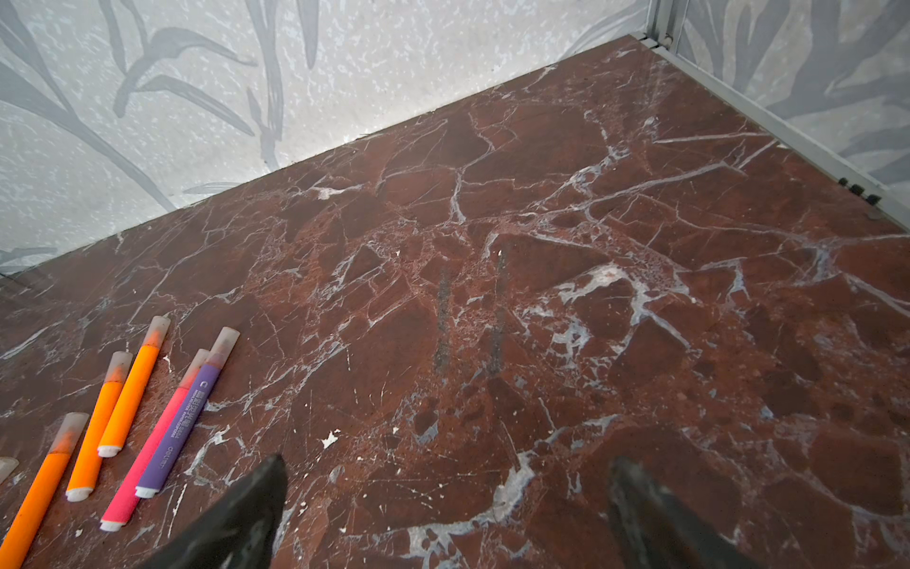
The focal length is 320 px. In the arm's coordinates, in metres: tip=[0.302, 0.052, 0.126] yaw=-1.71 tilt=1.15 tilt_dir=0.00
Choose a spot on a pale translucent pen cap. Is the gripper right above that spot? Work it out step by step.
Pale translucent pen cap: at (222, 346)
Spot straight below the gripper: (501, 509)
Offset right in the image ~ -0.247 m
Offset up in the image ~ 0.128 m
Image right, in the arm's axes = (cos(yaw), sin(yaw)) = (cos(-1.71), sin(-1.71)) = (-0.139, -0.990)
Image up, in the arm's axes = (-sin(yaw), cos(yaw)) = (0.990, -0.139)
Move = offset right * image right + offset up * image up = -0.247 * (-0.139, -0.990) + 0.128 * (0.990, -0.139) = (0.161, 0.227) m
Target = tip + move = (0.302, 0.052) + (0.161, 0.227) = (0.463, 0.279) m
Distance to move = sqrt(0.161**2 + 0.227**2) = 0.278 m
Lined up (within 0.02 m)? 0.278 >= 0.02, so no
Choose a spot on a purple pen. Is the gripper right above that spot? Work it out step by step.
Purple pen: at (150, 484)
Spot straight below the gripper: (501, 509)
Offset right in the image ~ -0.264 m
Offset up in the image ~ 0.021 m
Image right, in the arm's axes = (cos(yaw), sin(yaw)) = (cos(-1.71), sin(-1.71)) = (-0.139, -0.990)
Image up, in the arm's axes = (-sin(yaw), cos(yaw)) = (0.990, -0.139)
Move = offset right * image right + offset up * image up = -0.264 * (-0.139, -0.990) + 0.021 * (0.990, -0.139) = (0.057, 0.258) m
Target = tip + move = (0.302, 0.052) + (0.057, 0.258) = (0.359, 0.310) m
Distance to move = sqrt(0.057**2 + 0.258**2) = 0.264 m
Lined up (within 0.02 m)? 0.264 >= 0.02, so no
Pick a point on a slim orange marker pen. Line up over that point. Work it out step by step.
Slim orange marker pen: at (112, 441)
Spot straight below the gripper: (501, 509)
Offset right in the image ~ -0.331 m
Offset up in the image ~ 0.055 m
Image right, in the arm's axes = (cos(yaw), sin(yaw)) = (cos(-1.71), sin(-1.71)) = (-0.139, -0.990)
Image up, in the arm's axes = (-sin(yaw), cos(yaw)) = (0.990, -0.139)
Move = offset right * image right + offset up * image up = -0.331 * (-0.139, -0.990) + 0.055 * (0.990, -0.139) = (0.100, 0.320) m
Target = tip + move = (0.302, 0.052) + (0.100, 0.320) = (0.402, 0.372) m
Distance to move = sqrt(0.100**2 + 0.320**2) = 0.335 m
Lined up already (within 0.02 m)? 0.335 >= 0.02, so no
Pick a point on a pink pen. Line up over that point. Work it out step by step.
Pink pen: at (115, 518)
Spot straight below the gripper: (501, 509)
Offset right in the image ~ -0.285 m
Offset up in the image ~ 0.001 m
Image right, in the arm's axes = (cos(yaw), sin(yaw)) = (cos(-1.71), sin(-1.71)) = (-0.139, -0.990)
Image up, in the arm's axes = (-sin(yaw), cos(yaw)) = (0.990, -0.139)
Move = offset right * image right + offset up * image up = -0.285 * (-0.139, -0.990) + 0.001 * (0.990, -0.139) = (0.041, 0.282) m
Target = tip + move = (0.302, 0.052) + (0.041, 0.282) = (0.343, 0.334) m
Distance to move = sqrt(0.041**2 + 0.282**2) = 0.285 m
Lined up already (within 0.02 m)? 0.285 >= 0.02, so no
